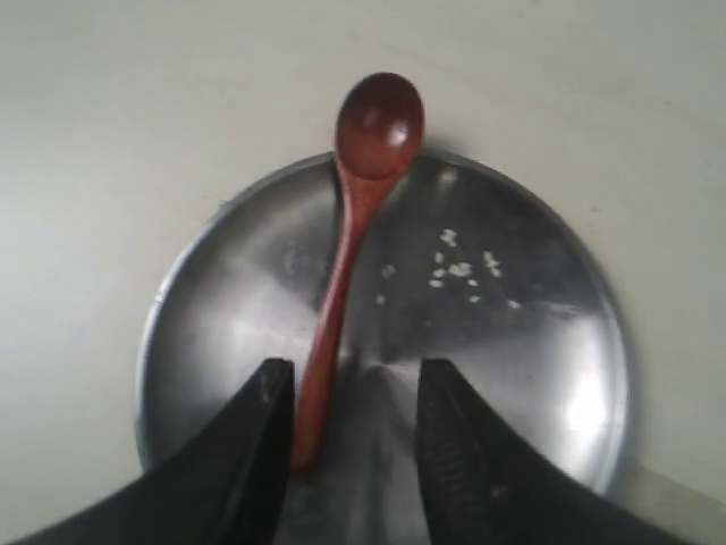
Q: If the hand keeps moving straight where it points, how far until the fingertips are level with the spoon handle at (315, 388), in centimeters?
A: approx. 8.8 centimeters
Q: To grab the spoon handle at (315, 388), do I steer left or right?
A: left
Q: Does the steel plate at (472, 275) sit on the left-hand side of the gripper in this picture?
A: no
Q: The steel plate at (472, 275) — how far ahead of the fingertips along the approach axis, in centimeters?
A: approx. 13.4 centimeters
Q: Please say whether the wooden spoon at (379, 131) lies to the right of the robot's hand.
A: yes
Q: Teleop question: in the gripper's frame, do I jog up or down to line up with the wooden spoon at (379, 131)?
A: up
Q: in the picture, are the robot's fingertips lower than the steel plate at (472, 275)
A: yes
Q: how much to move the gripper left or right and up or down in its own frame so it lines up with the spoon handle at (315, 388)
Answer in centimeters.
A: left: 1.7 centimeters / down: 5.7 centimeters
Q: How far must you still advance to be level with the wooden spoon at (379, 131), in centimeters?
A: approx. 14.8 centimeters
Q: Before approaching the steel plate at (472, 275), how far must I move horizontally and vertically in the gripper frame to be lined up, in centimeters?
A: right: 5.3 centimeters / down: 2.9 centimeters
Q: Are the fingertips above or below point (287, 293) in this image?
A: below
